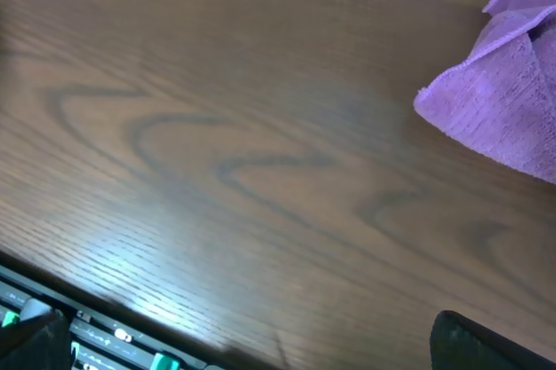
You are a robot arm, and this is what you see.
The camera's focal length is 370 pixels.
gripper-frame offset to the cloth at pixel (522, 102)	21 centimetres to the right; 3 centimetres up; 21 centimetres forward
